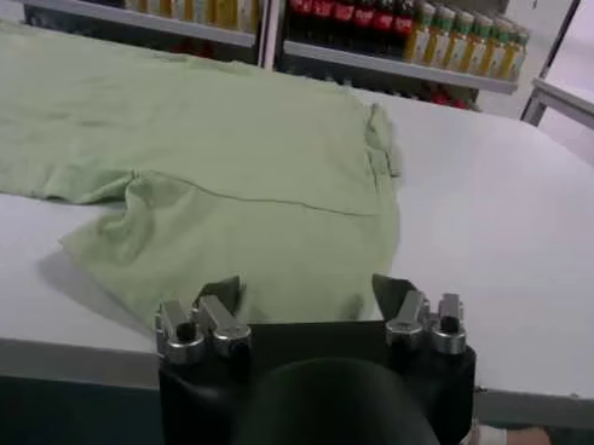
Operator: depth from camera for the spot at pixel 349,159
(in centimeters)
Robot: roughly 41 cm
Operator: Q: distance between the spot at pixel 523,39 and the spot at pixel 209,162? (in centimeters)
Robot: roughly 149 cm
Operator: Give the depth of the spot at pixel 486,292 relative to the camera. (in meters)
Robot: roughly 0.27 m
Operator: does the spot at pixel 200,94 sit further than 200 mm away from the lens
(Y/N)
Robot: Y
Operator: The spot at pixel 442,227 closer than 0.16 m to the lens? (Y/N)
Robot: N
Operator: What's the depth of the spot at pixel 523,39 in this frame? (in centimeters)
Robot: roughly 138 cm
